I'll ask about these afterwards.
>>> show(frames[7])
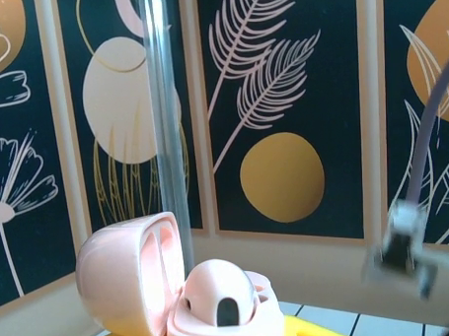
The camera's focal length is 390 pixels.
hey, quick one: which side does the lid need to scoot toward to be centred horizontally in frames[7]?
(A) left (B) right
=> B
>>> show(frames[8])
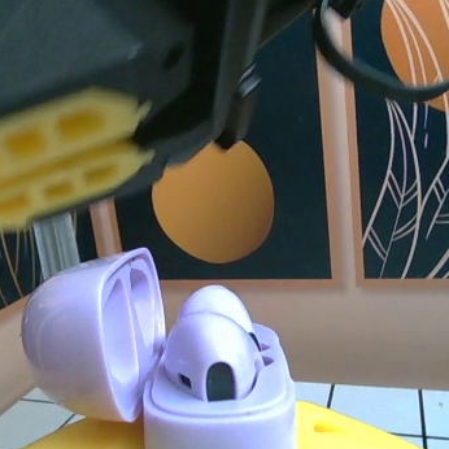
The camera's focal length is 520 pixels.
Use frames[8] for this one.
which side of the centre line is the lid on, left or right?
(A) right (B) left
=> B
